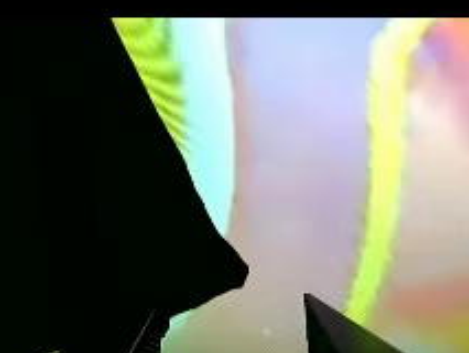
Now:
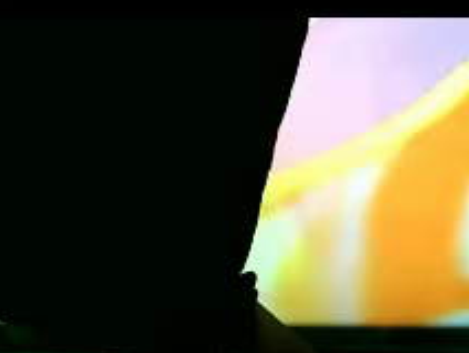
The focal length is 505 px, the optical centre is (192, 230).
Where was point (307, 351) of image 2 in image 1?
on the gripper
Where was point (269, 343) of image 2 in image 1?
on the gripper
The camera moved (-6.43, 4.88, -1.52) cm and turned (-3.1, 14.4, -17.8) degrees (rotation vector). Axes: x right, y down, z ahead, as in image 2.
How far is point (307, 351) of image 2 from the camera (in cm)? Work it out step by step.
Same point in image 1: it moves with the camera, so can't triangulate
Depth by eye ≈ 12.2 cm
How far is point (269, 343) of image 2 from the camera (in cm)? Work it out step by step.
Same point in image 1: it moves with the camera, so can't triangulate
Depth by eye ≈ 12.5 cm
